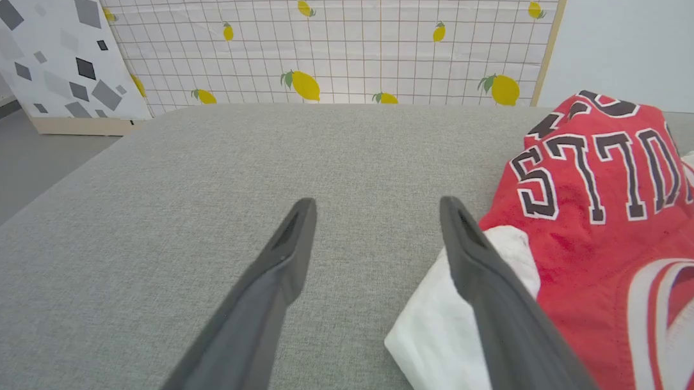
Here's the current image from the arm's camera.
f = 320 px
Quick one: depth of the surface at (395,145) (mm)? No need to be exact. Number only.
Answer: 324
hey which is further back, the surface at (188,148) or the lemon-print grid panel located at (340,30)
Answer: lemon-print grid panel located at (340,30)
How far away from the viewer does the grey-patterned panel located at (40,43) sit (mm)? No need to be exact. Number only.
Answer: 998
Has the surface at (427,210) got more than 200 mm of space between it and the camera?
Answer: yes
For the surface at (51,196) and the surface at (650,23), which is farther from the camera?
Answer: surface at (650,23)
